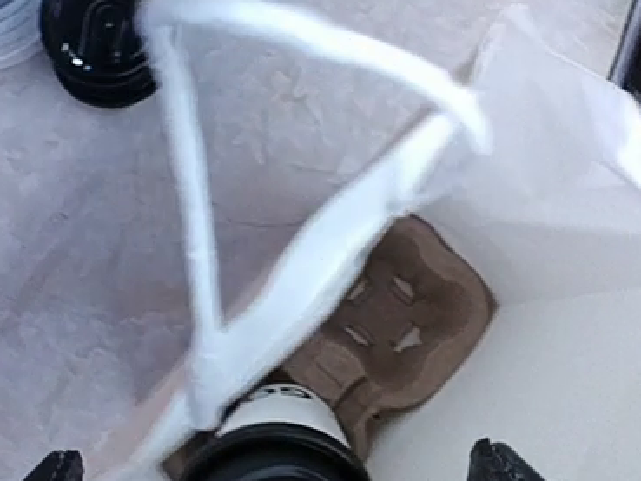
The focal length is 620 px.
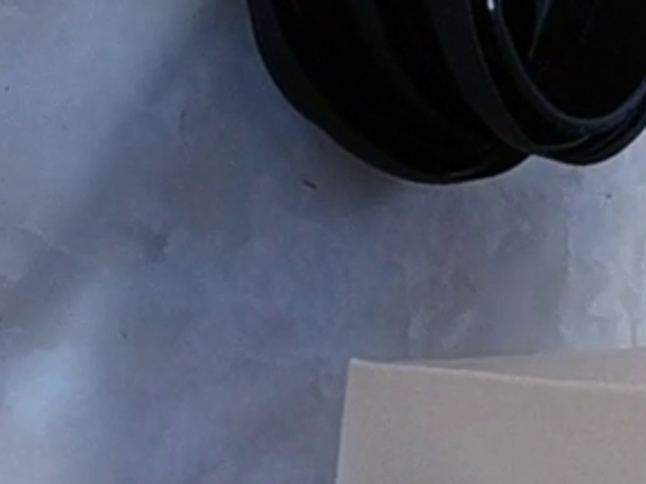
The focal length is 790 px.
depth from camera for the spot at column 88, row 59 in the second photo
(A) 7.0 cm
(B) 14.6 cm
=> B
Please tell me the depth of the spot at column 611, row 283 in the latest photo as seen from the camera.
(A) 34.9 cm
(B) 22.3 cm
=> B
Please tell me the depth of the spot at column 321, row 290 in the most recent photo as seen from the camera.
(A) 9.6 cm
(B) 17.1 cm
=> B
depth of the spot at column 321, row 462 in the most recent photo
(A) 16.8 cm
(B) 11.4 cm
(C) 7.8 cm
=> A
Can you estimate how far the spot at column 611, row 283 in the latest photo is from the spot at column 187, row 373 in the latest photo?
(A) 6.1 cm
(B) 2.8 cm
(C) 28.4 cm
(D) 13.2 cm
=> D
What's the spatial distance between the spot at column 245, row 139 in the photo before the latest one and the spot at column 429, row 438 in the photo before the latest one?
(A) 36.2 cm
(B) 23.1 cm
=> B
